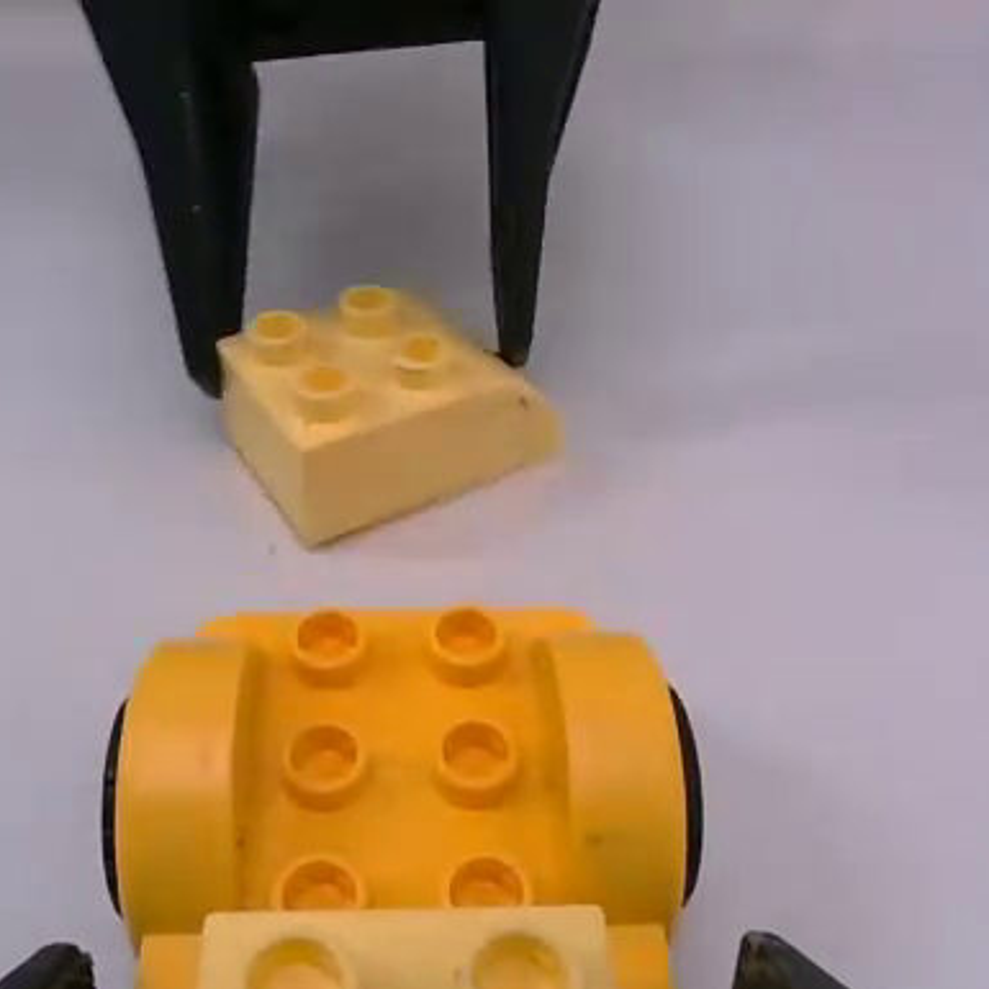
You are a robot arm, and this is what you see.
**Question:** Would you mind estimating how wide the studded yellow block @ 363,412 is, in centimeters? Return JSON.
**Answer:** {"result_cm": 4.4}

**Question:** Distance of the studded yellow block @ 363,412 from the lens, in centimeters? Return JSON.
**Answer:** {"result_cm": 15.2}

